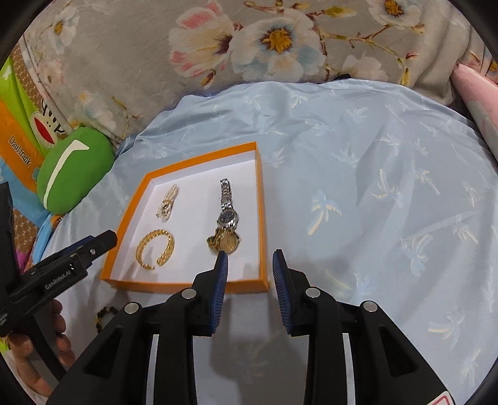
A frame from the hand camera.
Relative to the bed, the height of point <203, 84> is 0.100 metres.
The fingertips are 0.049 metres off the bed.
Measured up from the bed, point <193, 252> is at 0.000 metres.
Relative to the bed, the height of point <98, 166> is 0.037 metres.
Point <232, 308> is 0.000 metres above the bed.
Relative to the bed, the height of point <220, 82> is 0.090 metres.
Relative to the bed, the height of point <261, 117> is 0.019 metres.
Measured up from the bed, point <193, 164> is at 0.017 metres.
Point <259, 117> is 0.019 metres above the bed.
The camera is 0.167 metres above the bed.
